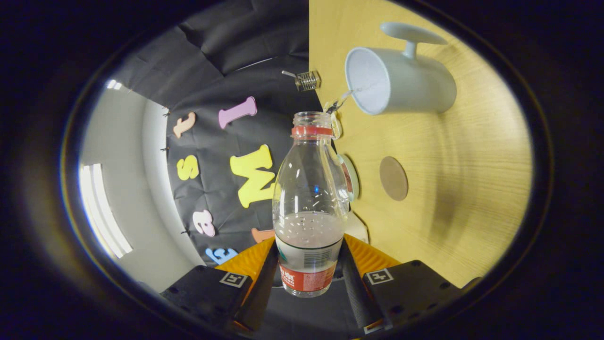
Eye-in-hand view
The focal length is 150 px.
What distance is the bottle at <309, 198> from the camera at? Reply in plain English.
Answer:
The bottle at <309, 198> appears at a camera distance of 3.8 inches.
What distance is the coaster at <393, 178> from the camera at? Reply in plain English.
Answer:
The coaster at <393, 178> appears at a camera distance of 11.0 inches.
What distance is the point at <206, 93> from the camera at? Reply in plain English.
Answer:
The point at <206, 93> appears at a camera distance of 31.8 inches.
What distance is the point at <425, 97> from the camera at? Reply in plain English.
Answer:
The point at <425, 97> appears at a camera distance of 2.9 inches.
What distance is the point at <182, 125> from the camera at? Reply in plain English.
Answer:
The point at <182, 125> appears at a camera distance of 32.5 inches.
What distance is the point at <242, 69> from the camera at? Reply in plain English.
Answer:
The point at <242, 69> appears at a camera distance of 30.9 inches.
